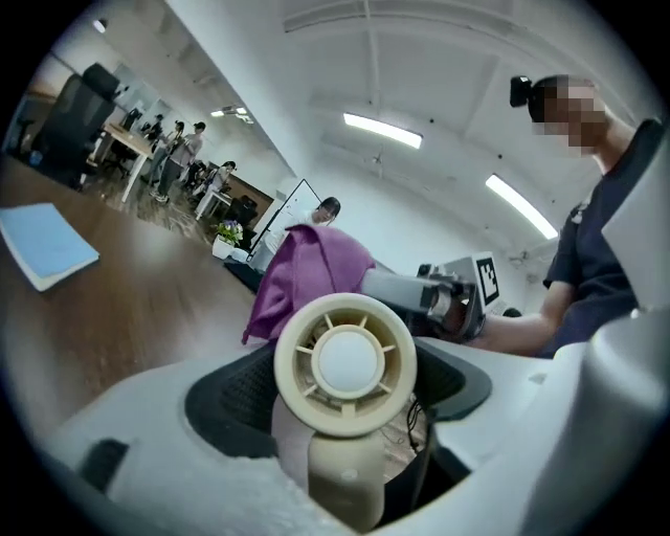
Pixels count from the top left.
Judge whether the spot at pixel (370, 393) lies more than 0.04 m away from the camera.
Yep.

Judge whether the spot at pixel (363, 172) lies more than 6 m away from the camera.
Nope.

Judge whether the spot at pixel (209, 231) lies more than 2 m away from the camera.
Yep.

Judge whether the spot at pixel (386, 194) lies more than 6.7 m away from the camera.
Nope.

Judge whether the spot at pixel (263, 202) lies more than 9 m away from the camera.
Nope.

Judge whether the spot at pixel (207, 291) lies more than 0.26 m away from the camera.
Yep.

